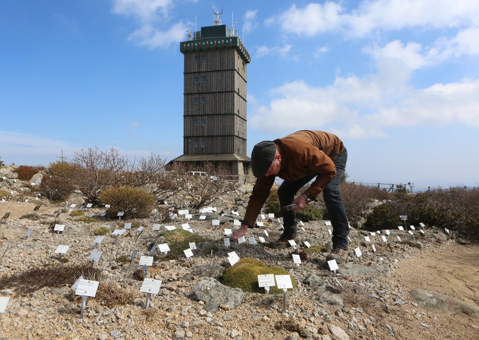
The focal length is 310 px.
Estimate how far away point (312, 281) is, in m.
3.309
